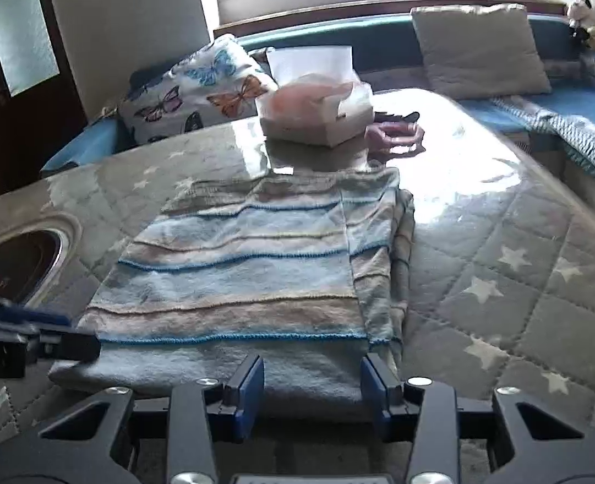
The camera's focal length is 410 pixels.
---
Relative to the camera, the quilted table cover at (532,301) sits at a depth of 20.5 cm.
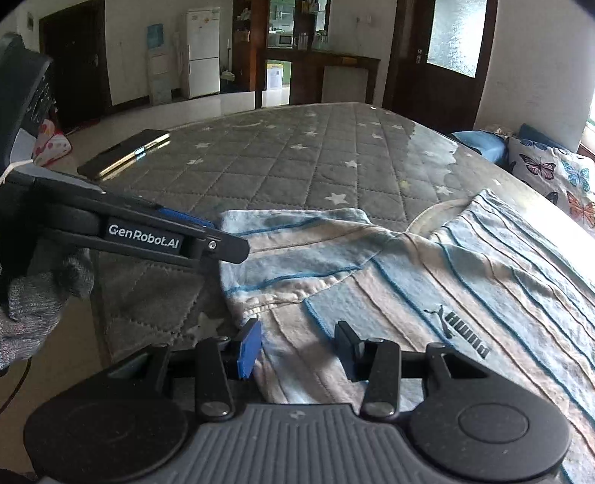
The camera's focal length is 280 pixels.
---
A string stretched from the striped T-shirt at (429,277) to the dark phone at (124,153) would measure 44.7 cm.
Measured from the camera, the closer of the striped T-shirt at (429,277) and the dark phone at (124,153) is the striped T-shirt.
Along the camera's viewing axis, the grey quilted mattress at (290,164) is 35.3 cm out.
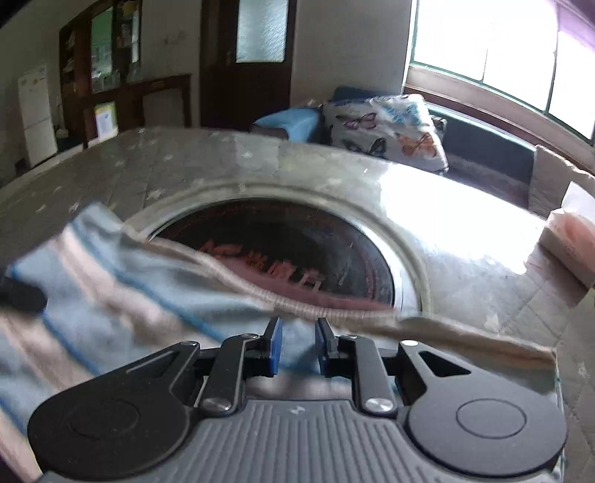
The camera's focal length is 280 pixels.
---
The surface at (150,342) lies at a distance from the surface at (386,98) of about 162.0 cm.
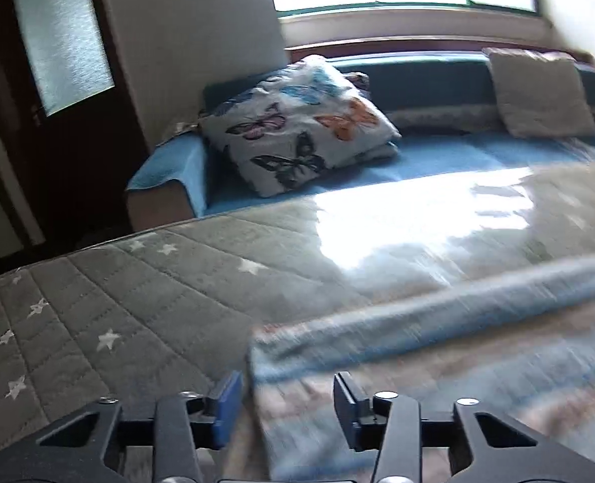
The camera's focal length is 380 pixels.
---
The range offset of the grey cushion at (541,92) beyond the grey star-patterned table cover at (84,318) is 115.6 cm.
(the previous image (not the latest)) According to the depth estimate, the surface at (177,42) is 171.0 cm from the camera.
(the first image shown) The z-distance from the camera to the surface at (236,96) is 152.7 cm.
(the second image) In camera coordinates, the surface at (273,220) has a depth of 24.6 cm.
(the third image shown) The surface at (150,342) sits 13.7 cm from the camera.
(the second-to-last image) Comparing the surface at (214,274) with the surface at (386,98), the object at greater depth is the surface at (386,98).
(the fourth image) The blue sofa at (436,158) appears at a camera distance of 136.1 cm.
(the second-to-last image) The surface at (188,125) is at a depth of 218.3 cm.
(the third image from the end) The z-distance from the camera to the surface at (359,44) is 205.3 cm.
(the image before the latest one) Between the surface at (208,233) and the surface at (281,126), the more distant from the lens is the surface at (281,126).
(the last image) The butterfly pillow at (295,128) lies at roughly 129.9 cm from the camera.
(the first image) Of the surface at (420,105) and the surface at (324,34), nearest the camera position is the surface at (420,105).
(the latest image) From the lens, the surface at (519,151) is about 135.8 cm away.
